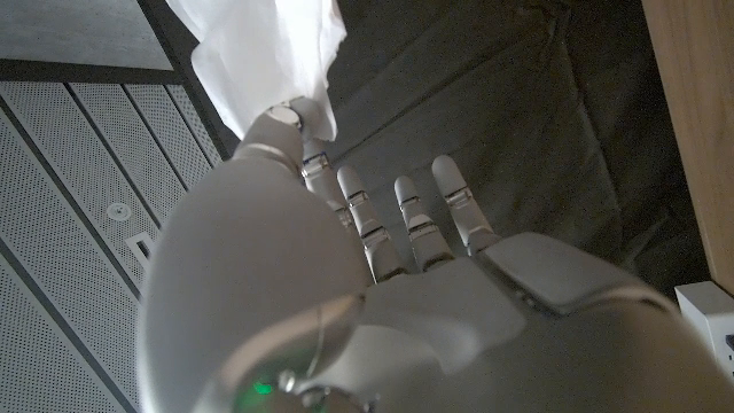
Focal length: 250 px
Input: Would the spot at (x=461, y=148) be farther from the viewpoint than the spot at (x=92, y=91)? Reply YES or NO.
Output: NO
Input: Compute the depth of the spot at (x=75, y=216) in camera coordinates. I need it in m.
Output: The depth is 0.971 m.
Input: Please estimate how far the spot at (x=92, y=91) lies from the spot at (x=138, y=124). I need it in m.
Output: It comes to 0.194 m.
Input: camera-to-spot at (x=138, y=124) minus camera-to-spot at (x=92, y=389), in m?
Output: The spot at (x=138, y=124) is farther by 0.395 m.
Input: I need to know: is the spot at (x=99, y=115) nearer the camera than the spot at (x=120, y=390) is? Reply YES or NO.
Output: NO
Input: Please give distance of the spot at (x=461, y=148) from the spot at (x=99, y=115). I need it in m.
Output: Around 1.551 m.
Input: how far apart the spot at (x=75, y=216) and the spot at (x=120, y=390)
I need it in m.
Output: The distance is about 0.617 m.
